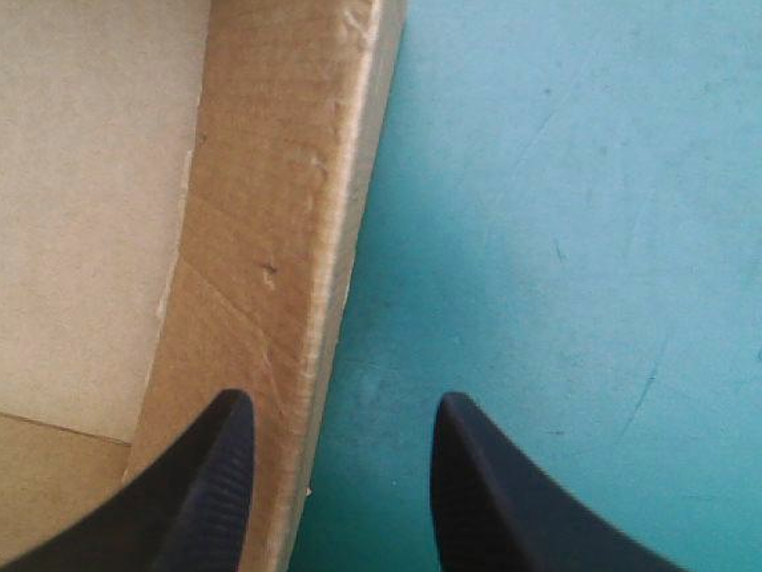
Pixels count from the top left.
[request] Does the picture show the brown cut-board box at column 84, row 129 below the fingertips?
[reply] No.
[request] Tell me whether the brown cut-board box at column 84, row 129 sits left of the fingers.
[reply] Yes.
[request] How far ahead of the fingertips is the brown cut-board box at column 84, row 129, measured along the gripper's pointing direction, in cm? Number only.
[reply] 13.9
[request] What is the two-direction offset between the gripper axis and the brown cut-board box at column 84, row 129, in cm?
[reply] 9.3 to the left, then 3.5 up
